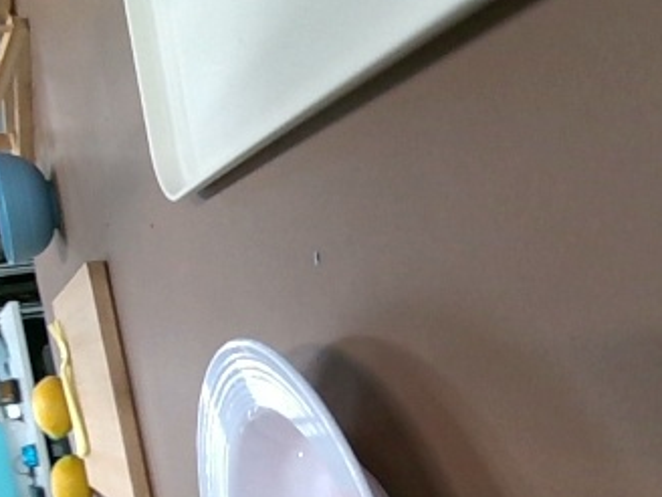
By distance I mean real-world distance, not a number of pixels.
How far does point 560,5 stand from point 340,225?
0.445 feet

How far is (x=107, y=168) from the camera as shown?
677 millimetres

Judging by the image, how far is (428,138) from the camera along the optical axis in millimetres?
240

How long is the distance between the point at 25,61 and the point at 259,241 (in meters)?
0.727

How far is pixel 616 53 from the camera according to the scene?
17.0 centimetres

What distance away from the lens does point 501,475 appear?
0.734ft

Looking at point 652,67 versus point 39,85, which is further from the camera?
point 39,85

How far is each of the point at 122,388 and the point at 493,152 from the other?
0.587 m

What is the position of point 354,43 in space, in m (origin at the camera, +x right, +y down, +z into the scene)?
(0.008, -0.067, 0.269)

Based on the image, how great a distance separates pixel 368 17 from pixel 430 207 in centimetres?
6.5

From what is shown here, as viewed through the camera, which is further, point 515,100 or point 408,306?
point 408,306

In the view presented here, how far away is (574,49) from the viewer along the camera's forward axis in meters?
0.181

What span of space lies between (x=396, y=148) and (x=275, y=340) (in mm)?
152

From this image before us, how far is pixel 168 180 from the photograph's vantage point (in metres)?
0.457

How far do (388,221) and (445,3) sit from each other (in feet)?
0.249

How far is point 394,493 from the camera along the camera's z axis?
28.6cm

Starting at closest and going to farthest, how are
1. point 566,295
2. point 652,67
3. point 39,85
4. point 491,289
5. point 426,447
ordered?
point 652,67 < point 566,295 < point 491,289 < point 426,447 < point 39,85

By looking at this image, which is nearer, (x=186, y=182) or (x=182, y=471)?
(x=186, y=182)

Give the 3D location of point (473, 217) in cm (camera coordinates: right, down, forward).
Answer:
(4.1, -0.9, 22.4)

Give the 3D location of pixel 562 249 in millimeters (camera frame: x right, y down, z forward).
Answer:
(58, 0, 191)

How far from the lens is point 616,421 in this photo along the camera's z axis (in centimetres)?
17.8

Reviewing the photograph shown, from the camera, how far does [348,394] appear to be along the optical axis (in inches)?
12.31

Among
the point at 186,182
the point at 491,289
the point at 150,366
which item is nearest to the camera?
the point at 491,289
